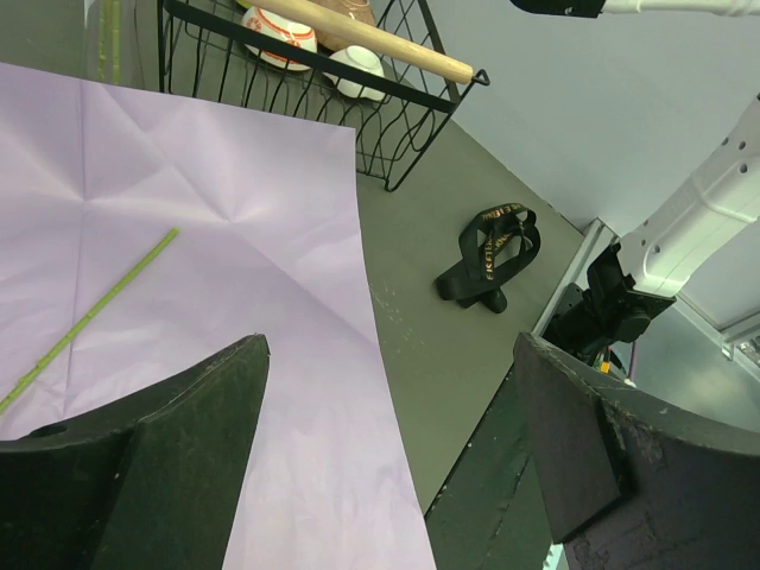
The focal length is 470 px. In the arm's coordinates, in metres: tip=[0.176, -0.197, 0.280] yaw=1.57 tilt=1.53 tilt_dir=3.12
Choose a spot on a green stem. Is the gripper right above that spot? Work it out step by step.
Green stem: at (30, 377)
Going straight down, the gripper lands at: (245, 511)
Error right in the image ≈ -0.168 m
Error up in the image ≈ 0.072 m
Image right, in the arm's axes = (cos(yaw), sin(yaw)) = (cos(1.57), sin(1.57)) = (0.001, 1.000)
Image up, in the arm's axes = (-sin(yaw), cos(yaw)) = (-1.000, 0.001)
Move = error right × image right + error up × image up = -0.168 × (0.001, 1.000) + 0.072 × (-1.000, 0.001) = (-0.072, -0.168) m
Goal = tip + move = (0.176, -0.197) + (-0.072, -0.168) = (0.104, -0.365) m
Length of the move = √((-0.072)² + (-0.168)²) = 0.183 m
Lined up (within 0.02 m)? 0.183 ≥ 0.02, so no
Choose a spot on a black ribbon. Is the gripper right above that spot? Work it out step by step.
Black ribbon: at (473, 279)
Going straight down, the gripper lands at: (245, 511)
Error right in the image ≈ 0.228 m
Error up in the image ≈ 0.288 m
Image right, in the arm's axes = (cos(yaw), sin(yaw)) = (cos(1.57), sin(1.57)) = (0.001, 1.000)
Image up, in the arm's axes = (-sin(yaw), cos(yaw)) = (-1.000, 0.001)
Move = error right × image right + error up × image up = 0.228 × (0.001, 1.000) + 0.288 × (-1.000, 0.001) = (-0.288, 0.228) m
Goal = tip + move = (0.176, -0.197) + (-0.288, 0.228) = (-0.112, 0.031) m
Length of the move = √((-0.288)² + 0.228²) = 0.367 m
Lined up (within 0.02 m)? 0.367 ≥ 0.02, so no
